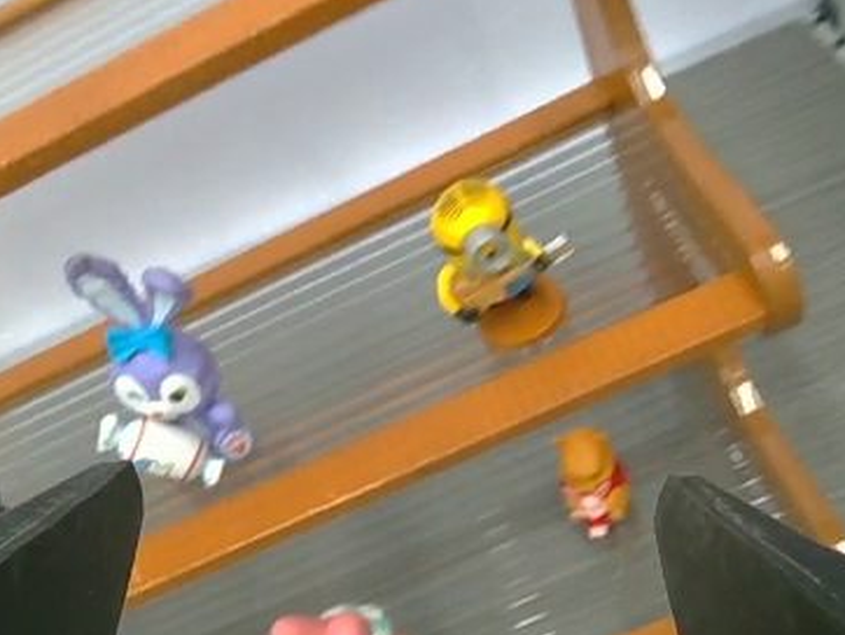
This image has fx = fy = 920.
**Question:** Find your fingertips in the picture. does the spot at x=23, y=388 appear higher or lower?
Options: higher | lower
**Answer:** higher

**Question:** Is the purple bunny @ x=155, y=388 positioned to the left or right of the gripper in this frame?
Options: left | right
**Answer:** left

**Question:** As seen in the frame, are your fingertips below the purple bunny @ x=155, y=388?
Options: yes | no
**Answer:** yes

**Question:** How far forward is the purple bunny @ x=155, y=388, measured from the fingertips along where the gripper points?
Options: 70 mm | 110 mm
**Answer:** 110 mm

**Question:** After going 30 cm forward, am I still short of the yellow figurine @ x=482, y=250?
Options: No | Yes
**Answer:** No

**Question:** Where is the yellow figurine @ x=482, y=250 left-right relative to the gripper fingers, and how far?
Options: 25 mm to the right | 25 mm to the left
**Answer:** 25 mm to the right

